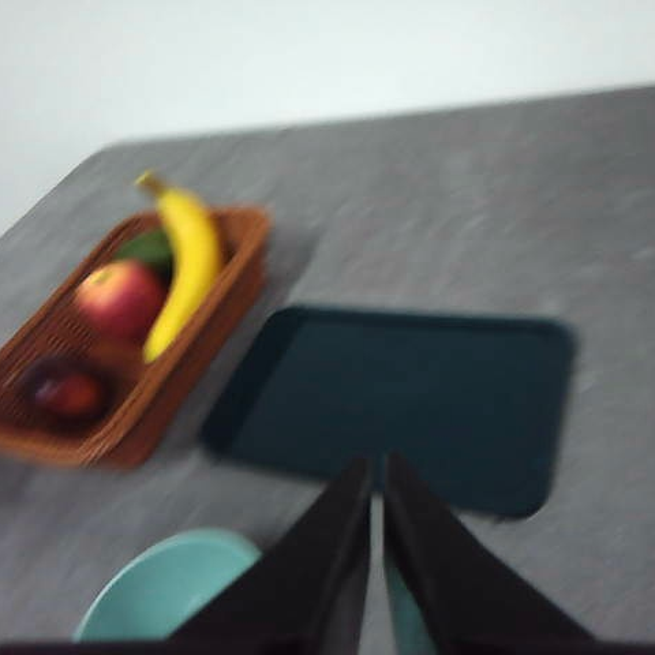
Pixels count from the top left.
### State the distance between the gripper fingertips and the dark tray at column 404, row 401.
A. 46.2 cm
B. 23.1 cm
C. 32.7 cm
C. 32.7 cm

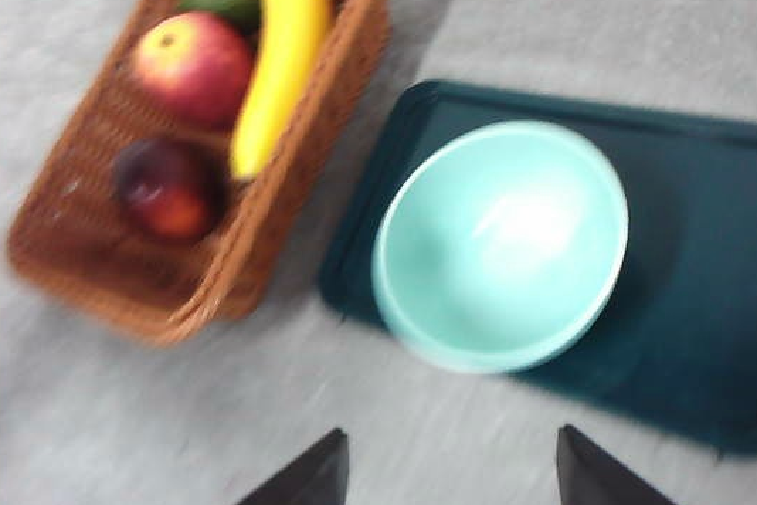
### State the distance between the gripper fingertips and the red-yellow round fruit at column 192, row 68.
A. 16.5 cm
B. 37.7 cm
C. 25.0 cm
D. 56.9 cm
B. 37.7 cm

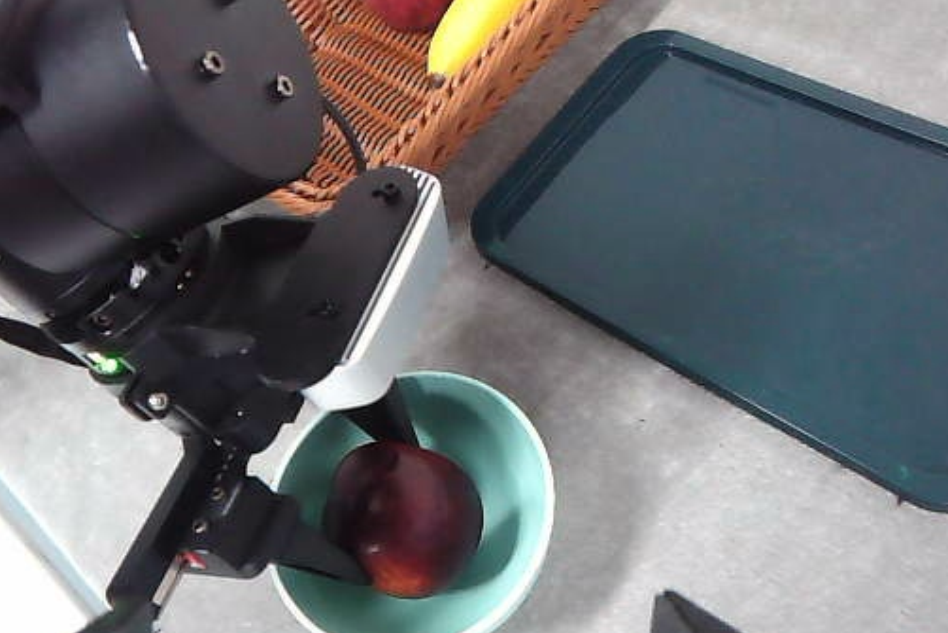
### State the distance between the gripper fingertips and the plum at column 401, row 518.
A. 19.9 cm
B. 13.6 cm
A. 19.9 cm

